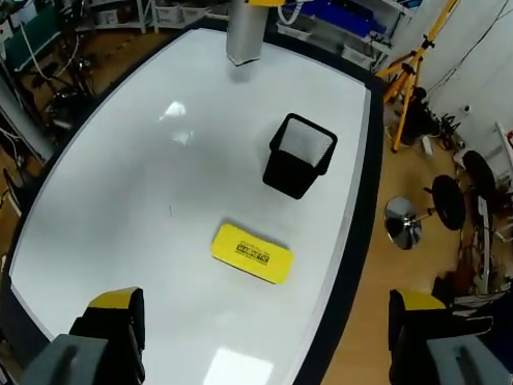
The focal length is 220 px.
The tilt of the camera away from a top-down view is 24°.
